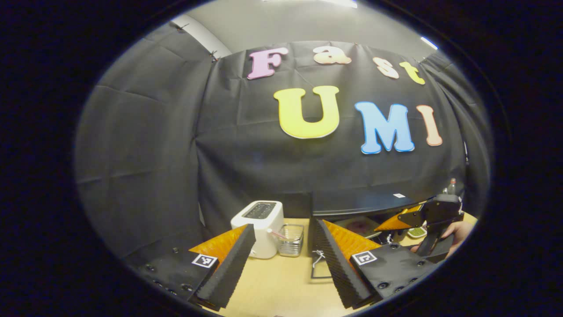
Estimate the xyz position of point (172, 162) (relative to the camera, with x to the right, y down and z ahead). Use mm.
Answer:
(-563, 13, 565)

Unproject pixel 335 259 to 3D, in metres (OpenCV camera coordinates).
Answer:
(0.037, 0.078, 0.069)

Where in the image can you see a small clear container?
(291, 240)

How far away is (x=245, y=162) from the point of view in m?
0.71

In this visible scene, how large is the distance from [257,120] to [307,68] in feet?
1.72

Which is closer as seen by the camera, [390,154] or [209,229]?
[390,154]

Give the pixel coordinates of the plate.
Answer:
[358, 225]

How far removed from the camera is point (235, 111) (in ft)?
2.52

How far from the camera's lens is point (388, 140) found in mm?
566

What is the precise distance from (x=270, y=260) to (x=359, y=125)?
2.517 feet

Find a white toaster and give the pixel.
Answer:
(259, 226)

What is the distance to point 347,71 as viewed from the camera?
0.65m

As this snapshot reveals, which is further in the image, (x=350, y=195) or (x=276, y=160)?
(x=276, y=160)

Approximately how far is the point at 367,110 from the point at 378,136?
0.17 metres

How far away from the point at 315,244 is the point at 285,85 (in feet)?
2.90

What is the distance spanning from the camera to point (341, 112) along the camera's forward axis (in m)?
0.64

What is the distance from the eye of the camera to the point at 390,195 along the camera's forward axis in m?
0.35

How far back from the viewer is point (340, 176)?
0.62 meters

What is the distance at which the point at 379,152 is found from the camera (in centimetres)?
57.8

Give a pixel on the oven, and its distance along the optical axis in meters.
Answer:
(360, 202), 0.350 meters

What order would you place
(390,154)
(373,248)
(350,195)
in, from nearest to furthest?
(373,248), (350,195), (390,154)

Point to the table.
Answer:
(281, 286)
